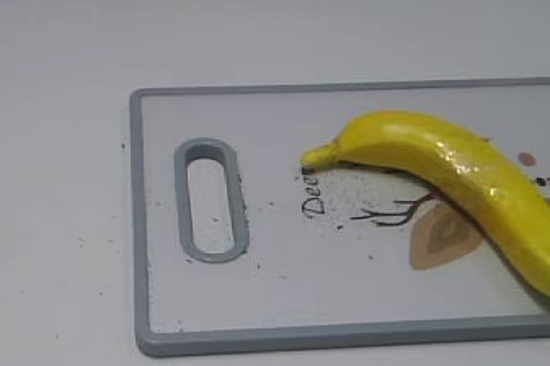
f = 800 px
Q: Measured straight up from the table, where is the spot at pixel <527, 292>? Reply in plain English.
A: Its height is 0 millimeters.
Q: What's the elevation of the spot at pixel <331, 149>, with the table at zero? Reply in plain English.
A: Its height is 16 millimeters.
